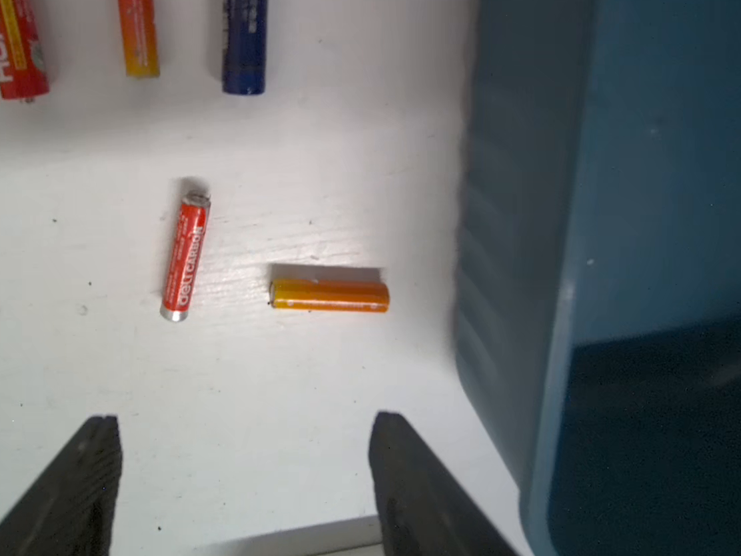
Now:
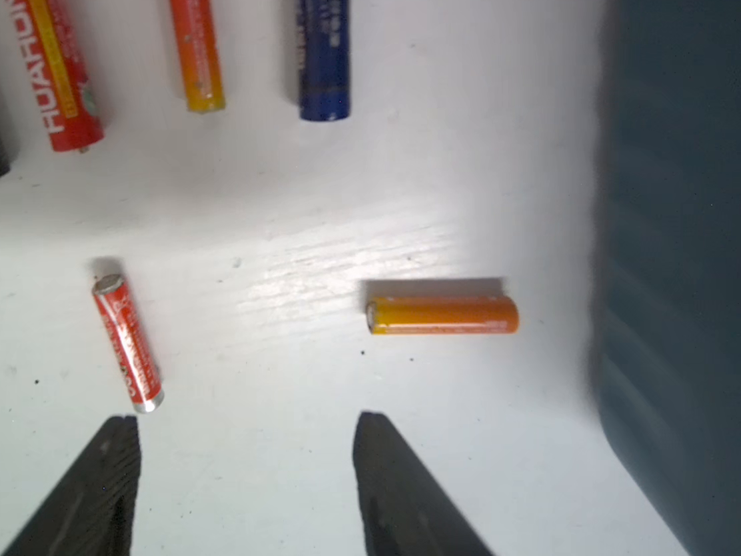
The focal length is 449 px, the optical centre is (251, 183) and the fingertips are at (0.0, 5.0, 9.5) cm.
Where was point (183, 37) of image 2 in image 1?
[125, 10]
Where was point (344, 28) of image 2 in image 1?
[261, 18]
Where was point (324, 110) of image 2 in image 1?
[242, 85]
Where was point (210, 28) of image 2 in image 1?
[150, 5]
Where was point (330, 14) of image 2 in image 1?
[249, 5]
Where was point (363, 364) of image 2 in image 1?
[269, 314]
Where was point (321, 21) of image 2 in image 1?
[242, 10]
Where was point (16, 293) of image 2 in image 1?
out of view
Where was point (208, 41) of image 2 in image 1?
[147, 16]
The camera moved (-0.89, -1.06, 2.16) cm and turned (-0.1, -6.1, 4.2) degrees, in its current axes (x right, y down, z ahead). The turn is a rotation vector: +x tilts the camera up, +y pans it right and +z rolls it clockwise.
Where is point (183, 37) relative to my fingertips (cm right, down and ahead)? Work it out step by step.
In image 1: (125, 10)
Lens distortion: small
With the camera's turn undone = (125, 10) rotated by (0.1, 6.1, -4.2) degrees = (163, 21)
Shift in x = 163 - 183 = -20 px
Pixels from centre = 163 - 251 = -88 px
Depth = (focal length · move right - pixels from centre · move ahead) / shift = (449 · (-0.89) - (-88) · 2.16) / (-20) = (-399.61 - (-190.08)) / (-20) = -209.53 / (-20) = 10.5 cm
Right of the camera ≈ -1.6 cm
Down from the camera ≈ -3.2 cm
From the fingertips = (right, down, depth) - fingertips = (-1.6, -3.2, 10.5) - (0.0, 5.0, 9.5) = (-1.6, -8.2, 1.0) cm
If I closed now, would that point be between the fingertips? no
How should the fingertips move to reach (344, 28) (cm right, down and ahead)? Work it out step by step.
In image 1: (261, 18)
Lens distortion: small
With the camera's turn undone = (261, 18) rotated by (0.1, 6.1, -4.2) degrees = (297, 14)
Shift in x = 297 - 344 = -47 px
Pixels from centre = 297 - 251 = 46 px
Depth = (focal length · move right - pixels from centre · move ahead) / shift = (449 · (-0.89) - 46 · 2.16) / (-47) = (-399.61 - 99.36) / (-47) = -498.97 / (-47) = 10.6 cm
Right of the camera ≈ 2.2 cm
Down from the camera ≈ -3.4 cm
From the fingertips = (right, down, depth) - fingertips = (2.2, -3.4, 10.6) - (0.0, 5.0, 9.5) = (2.2, -8.4, 1.1) cm
If I closed now, would that point be between the fingertips? no
